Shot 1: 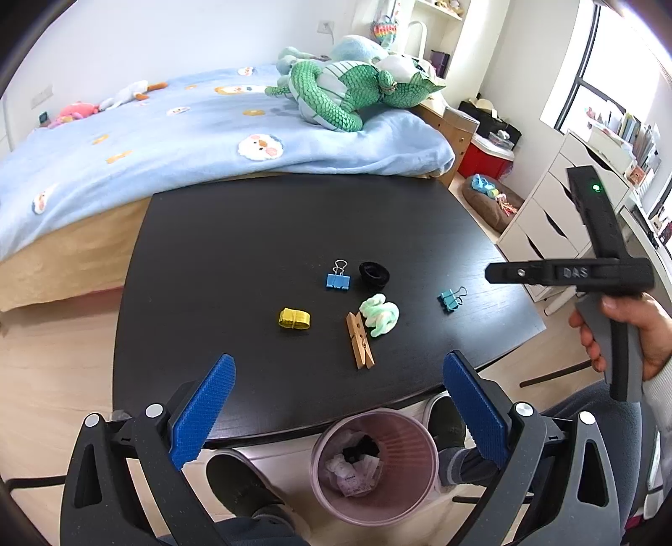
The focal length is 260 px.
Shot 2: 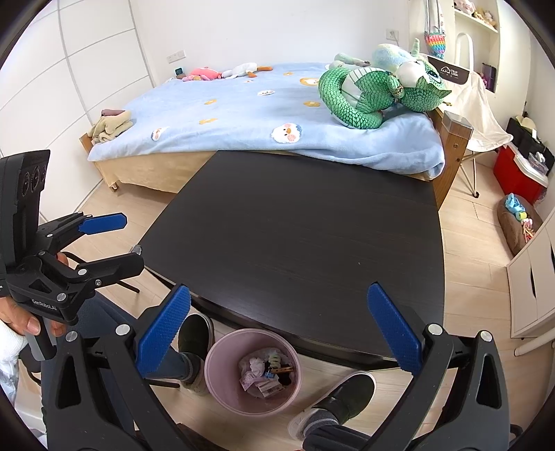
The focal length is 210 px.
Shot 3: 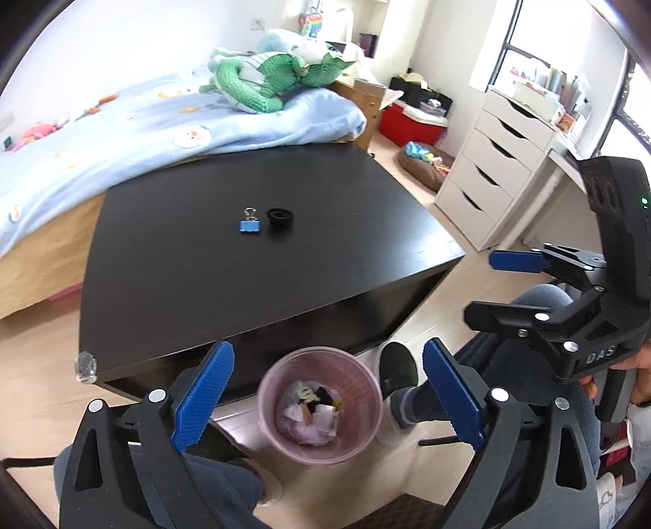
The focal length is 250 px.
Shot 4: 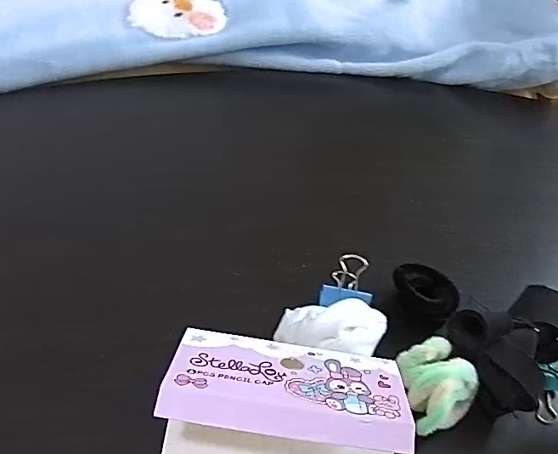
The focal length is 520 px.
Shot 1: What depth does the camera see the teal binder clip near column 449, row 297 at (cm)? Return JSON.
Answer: {"answer_cm": 30.9}
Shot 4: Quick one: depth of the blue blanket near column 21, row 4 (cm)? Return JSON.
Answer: {"answer_cm": 41.3}
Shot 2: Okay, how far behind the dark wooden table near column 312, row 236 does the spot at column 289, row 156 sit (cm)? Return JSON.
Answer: {"answer_cm": 16.6}
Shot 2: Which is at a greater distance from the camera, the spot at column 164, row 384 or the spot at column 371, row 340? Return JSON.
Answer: {"answer": "spot at column 164, row 384"}
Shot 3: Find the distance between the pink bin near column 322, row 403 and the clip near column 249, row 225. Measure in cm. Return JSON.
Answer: {"answer_cm": 42.6}
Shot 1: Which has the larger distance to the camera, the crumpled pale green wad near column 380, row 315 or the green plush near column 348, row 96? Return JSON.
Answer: {"answer": "green plush"}
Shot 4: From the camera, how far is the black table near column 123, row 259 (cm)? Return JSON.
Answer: {"answer_cm": 27.2}
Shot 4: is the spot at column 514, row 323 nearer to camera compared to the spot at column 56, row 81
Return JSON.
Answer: {"answer": true}
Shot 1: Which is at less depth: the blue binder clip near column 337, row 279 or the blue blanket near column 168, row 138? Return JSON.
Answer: {"answer": "blue binder clip"}
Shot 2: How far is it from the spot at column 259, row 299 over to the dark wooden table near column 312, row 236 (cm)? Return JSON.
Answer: {"answer_cm": 13.7}
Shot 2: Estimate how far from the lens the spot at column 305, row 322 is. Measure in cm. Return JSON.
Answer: {"answer_cm": 26.5}
